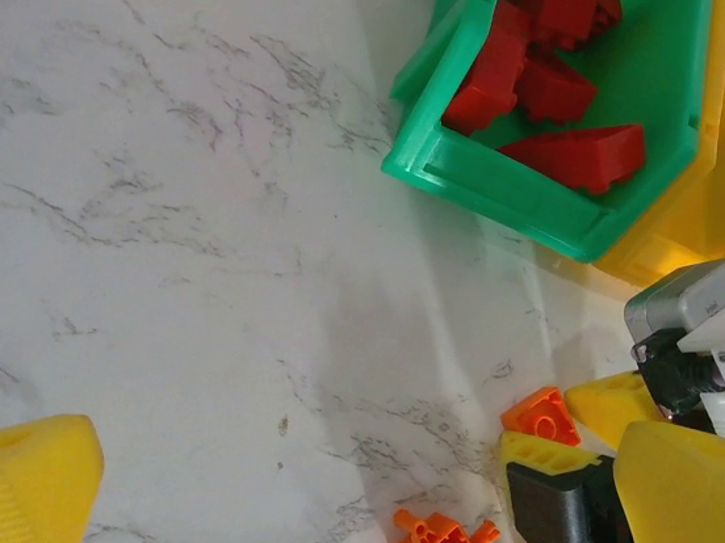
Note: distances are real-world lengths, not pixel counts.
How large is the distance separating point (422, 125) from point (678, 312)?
116mm

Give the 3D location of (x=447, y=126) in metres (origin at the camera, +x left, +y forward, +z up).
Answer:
(-0.037, 0.225, 0.063)

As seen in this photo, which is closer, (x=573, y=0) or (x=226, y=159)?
(x=226, y=159)

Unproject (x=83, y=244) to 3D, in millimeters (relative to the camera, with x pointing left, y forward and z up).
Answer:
(110, 199, 11)

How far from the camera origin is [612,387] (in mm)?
250

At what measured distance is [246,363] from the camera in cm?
21.5

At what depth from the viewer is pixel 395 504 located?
22.9 cm

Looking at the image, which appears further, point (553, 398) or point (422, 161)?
point (553, 398)

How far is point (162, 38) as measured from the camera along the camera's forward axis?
0.226 meters

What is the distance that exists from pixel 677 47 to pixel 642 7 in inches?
2.02

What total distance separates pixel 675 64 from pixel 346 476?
0.808 feet

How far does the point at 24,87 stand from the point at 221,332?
0.409 ft

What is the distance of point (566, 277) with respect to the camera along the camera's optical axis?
0.290m

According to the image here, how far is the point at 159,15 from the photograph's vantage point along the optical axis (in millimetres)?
228

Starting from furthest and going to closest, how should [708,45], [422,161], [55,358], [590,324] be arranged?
1. [590,324]
2. [708,45]
3. [422,161]
4. [55,358]

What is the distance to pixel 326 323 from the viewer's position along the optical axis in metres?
0.232

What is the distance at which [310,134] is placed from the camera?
246 millimetres

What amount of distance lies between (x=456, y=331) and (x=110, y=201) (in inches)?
6.60

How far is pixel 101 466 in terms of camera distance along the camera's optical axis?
0.314 ft

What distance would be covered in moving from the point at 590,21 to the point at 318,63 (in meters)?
0.143

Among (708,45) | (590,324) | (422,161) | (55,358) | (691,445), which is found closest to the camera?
(691,445)

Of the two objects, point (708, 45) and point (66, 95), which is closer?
point (66, 95)

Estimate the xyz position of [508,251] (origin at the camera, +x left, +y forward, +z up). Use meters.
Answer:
(-0.079, 0.278, 0.011)
